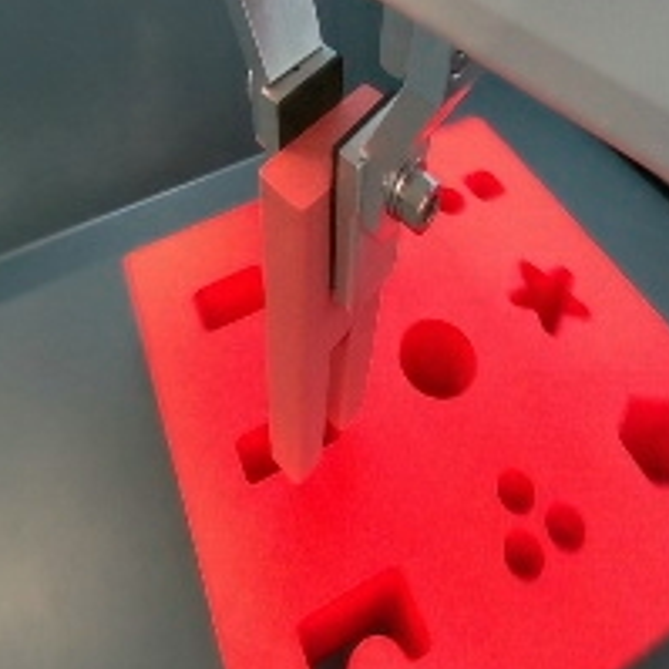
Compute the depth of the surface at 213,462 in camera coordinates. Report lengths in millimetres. 215
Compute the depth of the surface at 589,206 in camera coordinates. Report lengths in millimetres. 382
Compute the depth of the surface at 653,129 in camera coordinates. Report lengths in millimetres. 67
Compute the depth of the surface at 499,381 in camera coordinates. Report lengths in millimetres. 239
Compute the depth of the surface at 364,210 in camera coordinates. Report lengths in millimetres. 126
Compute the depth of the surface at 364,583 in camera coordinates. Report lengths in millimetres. 192
